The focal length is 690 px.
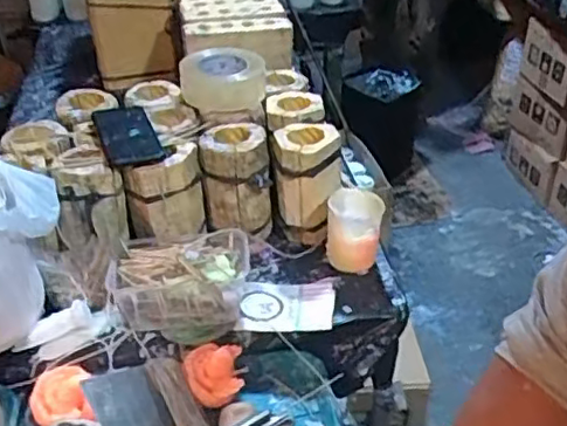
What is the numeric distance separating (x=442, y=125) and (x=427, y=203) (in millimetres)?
473

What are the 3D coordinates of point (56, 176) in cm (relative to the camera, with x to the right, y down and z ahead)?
(-27.8, -4.5, 85.4)

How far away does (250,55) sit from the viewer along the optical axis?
1064 millimetres

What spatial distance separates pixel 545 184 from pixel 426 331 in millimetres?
736

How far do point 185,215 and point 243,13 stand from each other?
0.459 m

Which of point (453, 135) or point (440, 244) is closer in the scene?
point (440, 244)

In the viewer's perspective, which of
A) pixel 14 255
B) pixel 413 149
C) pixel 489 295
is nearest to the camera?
pixel 14 255

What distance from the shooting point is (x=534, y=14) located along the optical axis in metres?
2.305

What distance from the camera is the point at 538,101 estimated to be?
233.1cm

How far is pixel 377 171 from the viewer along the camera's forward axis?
1836mm

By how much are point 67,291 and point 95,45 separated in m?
0.827

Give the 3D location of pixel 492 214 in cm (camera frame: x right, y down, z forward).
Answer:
(69.1, 0.6, 226.1)

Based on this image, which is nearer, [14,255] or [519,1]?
[14,255]

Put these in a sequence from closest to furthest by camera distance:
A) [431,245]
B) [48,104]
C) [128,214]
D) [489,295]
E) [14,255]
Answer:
[14,255] < [128,214] < [48,104] < [489,295] < [431,245]

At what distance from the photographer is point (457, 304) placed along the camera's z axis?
1914 millimetres

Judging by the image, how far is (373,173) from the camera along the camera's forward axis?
1831 mm

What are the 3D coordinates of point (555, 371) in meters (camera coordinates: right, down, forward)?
(0.159, 0.092, 0.398)

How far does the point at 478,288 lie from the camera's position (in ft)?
6.407

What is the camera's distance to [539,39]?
225.4cm

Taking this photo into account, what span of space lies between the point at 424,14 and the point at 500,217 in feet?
2.925

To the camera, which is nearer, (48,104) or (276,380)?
(276,380)

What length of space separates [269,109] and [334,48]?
3.528 feet

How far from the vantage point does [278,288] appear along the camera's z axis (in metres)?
0.903
